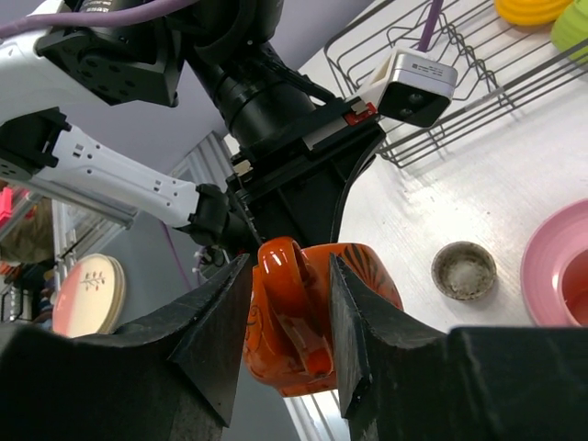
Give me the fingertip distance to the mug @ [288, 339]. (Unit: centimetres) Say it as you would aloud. Three centimetres.
